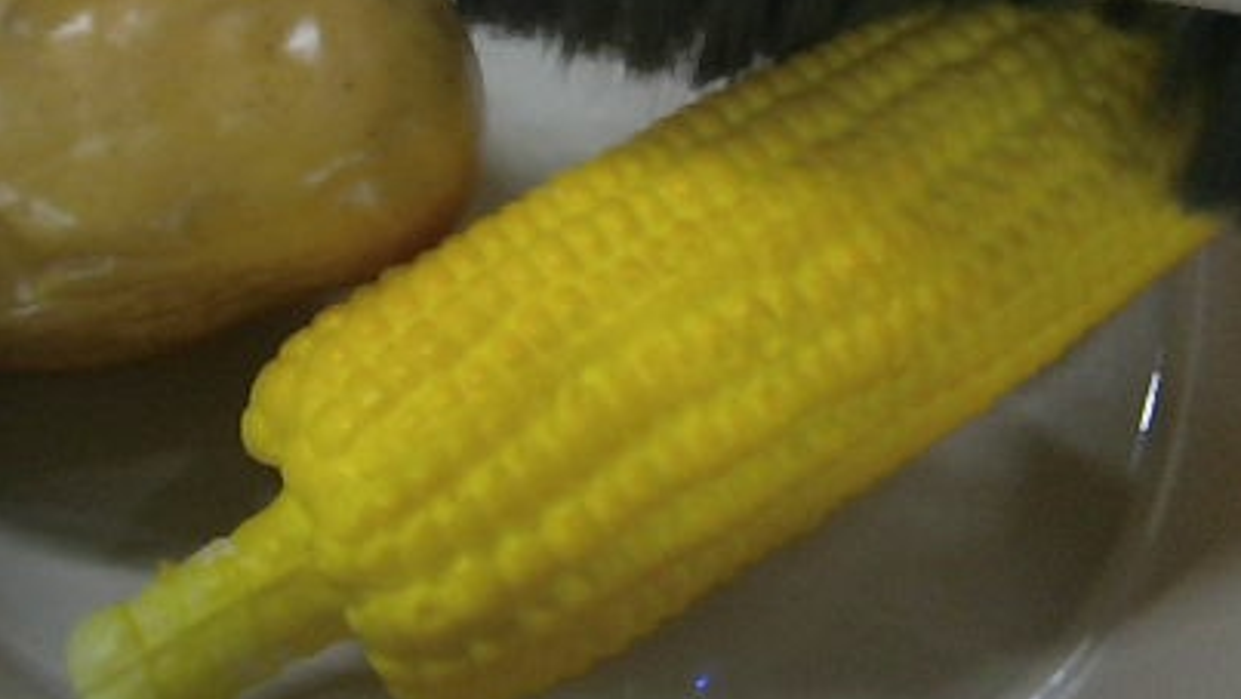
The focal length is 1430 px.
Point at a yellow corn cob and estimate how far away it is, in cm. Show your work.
Location: (632, 380)
Edges: (514, 205), (728, 576)
Span in the image = sqrt((728 - 514)^2 + (576 - 205)^2) = 428 px
True span: about 4.7 cm
Distance = focal length * true span / span in the image = 1430 * 4.7 / 428 = 15.7 cm
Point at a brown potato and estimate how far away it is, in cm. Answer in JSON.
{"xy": [90, 118], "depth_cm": 16.4}
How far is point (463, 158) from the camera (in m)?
0.175
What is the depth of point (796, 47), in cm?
17.0
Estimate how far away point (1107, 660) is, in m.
0.184
